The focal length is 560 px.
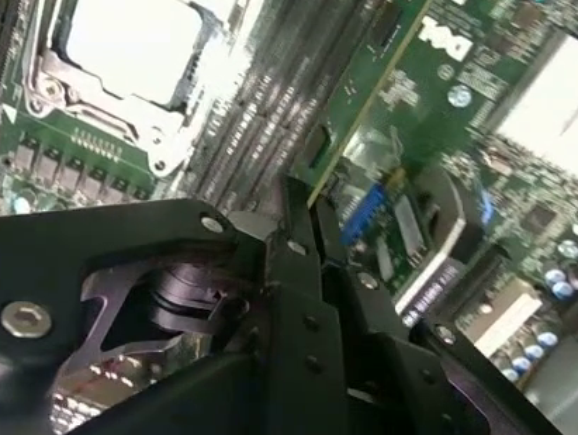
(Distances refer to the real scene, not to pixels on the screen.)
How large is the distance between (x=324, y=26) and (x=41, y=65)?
0.361 ft

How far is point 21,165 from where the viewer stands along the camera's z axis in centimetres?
23.3

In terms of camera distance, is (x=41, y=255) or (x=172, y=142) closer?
(x=41, y=255)

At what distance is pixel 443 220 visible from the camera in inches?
7.10

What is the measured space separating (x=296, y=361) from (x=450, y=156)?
17.0 cm

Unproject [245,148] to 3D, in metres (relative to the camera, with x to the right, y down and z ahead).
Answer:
(-0.018, -0.028, 0.231)

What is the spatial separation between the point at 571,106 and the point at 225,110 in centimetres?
12.9

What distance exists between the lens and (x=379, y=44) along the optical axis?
0.686 feet

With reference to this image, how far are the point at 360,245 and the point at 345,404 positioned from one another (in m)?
0.152

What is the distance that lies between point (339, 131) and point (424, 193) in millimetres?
43

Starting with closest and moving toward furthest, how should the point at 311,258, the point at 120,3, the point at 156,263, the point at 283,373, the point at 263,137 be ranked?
the point at 283,373, the point at 156,263, the point at 311,258, the point at 120,3, the point at 263,137

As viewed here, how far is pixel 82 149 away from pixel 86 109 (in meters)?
0.021

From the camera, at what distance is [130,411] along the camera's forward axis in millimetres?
68

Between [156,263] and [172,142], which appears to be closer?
[156,263]

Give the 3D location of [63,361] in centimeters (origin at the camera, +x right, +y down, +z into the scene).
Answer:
(-2.8, 1.8, 6.8)

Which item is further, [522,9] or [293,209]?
[522,9]

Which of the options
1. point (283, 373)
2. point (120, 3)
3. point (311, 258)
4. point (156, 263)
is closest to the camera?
point (283, 373)

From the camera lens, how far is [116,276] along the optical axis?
9.2 centimetres

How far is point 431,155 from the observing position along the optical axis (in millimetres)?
232

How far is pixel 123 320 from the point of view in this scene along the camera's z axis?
10.2cm

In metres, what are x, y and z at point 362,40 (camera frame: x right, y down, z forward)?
(0.027, -0.065, 0.209)

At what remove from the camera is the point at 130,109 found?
220mm

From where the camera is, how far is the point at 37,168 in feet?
0.782
